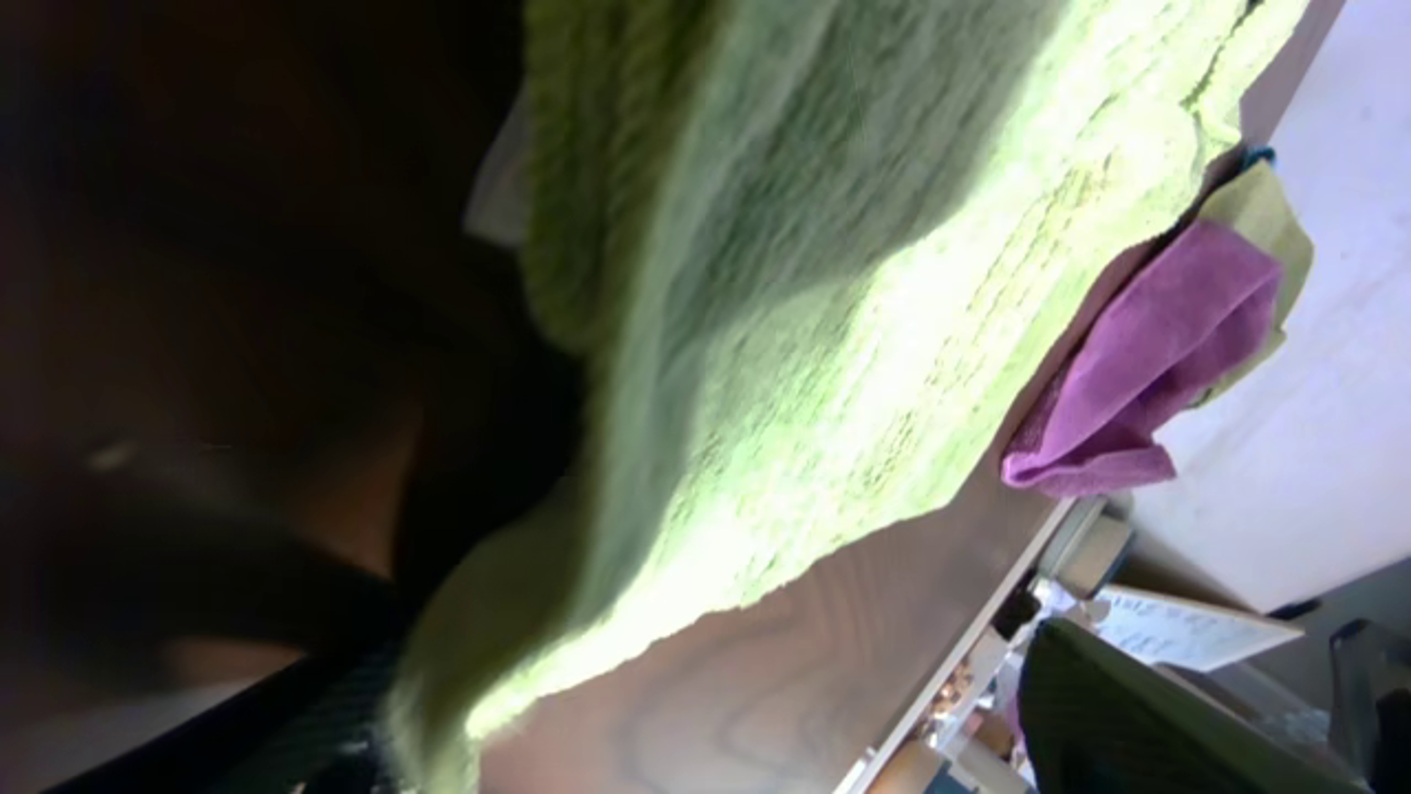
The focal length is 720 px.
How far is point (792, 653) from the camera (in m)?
0.291
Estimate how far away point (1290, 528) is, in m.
1.023
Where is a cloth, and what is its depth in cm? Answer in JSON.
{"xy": [1182, 323], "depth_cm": 38.7}
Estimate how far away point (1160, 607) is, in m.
1.348
